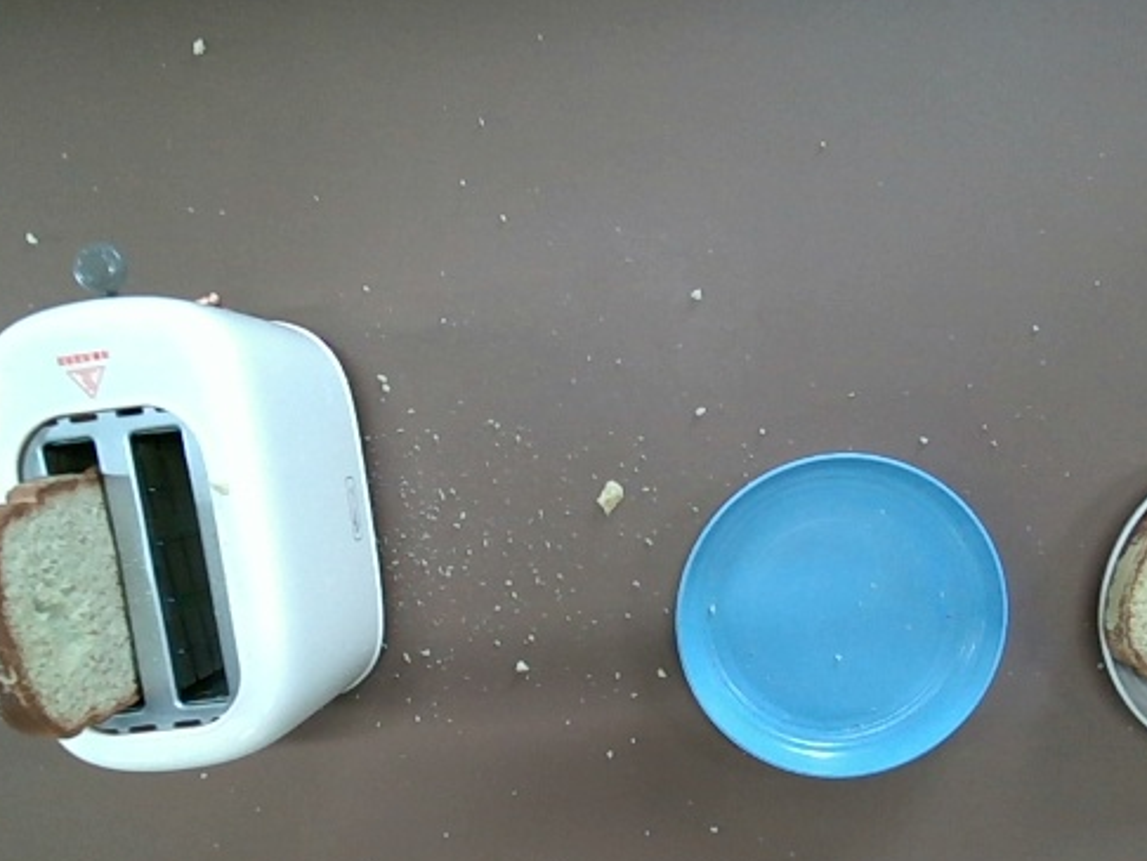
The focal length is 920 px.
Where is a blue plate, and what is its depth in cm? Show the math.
Position in the image: (839, 612)
Edge pixels: (684, 667), (1000, 562)
Size in the image = √((1000 − 684)² + (667 − 562)²) = 333 px
Real size ≈ 19.7 cm
Distance from the camera = focal length × real size / size in the image = 920 × 19.7 / 333 = 54.4 cm
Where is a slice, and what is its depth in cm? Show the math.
Position in the image: (43, 614)
Edge pixels: (17, 486), (67, 736)
Size in the image = √((67 − 17)² + (736 − 486)²) = 255 px
Real size ≈ 10.5 cm
Distance from the camera = focal length × real size / size in the image = 920 × 10.5 / 255 = 37.9 cm
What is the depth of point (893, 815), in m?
0.586
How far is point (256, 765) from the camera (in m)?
0.598
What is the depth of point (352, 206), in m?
0.547
